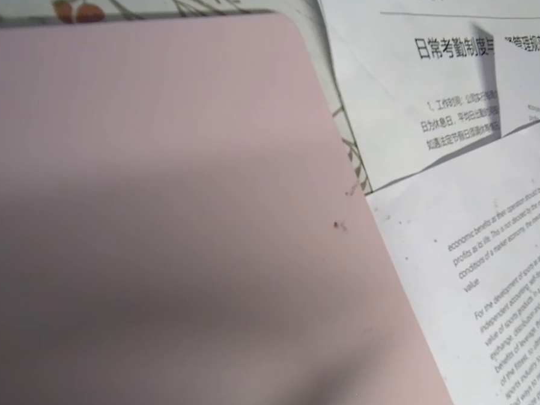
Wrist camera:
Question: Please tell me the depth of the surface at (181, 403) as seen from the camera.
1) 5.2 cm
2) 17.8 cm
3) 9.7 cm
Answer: 3

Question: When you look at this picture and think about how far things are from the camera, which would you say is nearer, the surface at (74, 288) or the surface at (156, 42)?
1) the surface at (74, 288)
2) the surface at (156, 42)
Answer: 1

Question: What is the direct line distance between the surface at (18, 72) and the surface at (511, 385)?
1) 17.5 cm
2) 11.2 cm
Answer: 1

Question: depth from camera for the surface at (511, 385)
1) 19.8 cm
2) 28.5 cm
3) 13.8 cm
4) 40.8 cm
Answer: 3

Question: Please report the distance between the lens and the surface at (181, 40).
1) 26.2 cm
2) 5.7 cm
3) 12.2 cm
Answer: 3

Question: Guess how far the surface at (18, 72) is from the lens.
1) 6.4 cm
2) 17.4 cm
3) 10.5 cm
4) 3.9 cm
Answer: 3

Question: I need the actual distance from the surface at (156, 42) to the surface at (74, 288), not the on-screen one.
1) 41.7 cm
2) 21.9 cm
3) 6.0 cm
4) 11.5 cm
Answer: 3

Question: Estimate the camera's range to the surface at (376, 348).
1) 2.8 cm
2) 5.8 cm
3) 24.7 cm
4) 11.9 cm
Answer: 4

